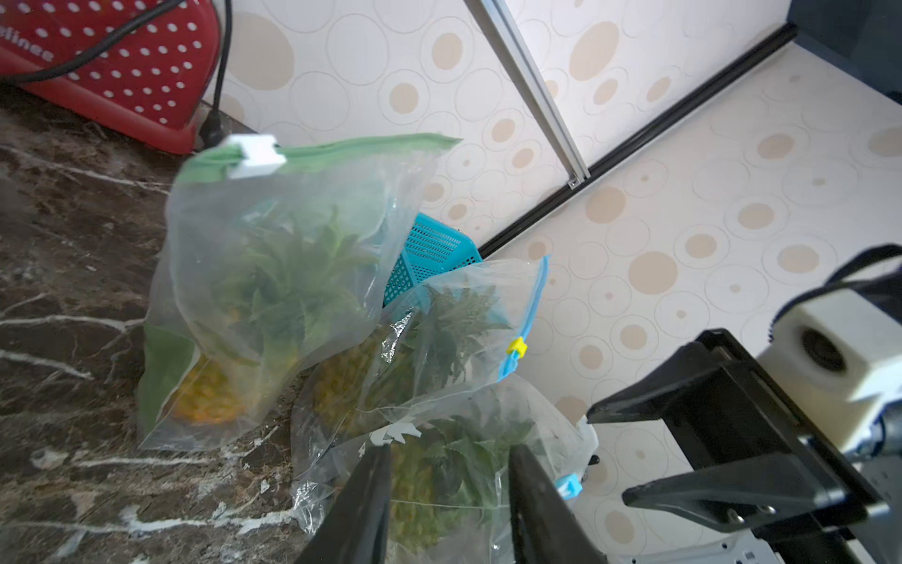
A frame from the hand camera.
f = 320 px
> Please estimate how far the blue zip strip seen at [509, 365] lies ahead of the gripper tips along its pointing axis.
In the gripper's forward direction, the gap from the tips to the blue zip strip seen at [509, 365] measures 87 millimetres.
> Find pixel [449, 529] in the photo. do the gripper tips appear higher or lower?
The gripper tips are higher in the photo.
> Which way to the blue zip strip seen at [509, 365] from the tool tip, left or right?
To grasp the blue zip strip seen at [509, 365], the jaws have to slide right.
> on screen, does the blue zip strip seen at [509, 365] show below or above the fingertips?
In the picture, the blue zip strip seen at [509, 365] is above the fingertips.
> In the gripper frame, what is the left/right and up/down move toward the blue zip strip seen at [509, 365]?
To center the blue zip strip seen at [509, 365] on the tool axis, the gripper moves 38 millimetres right and 41 millimetres down.
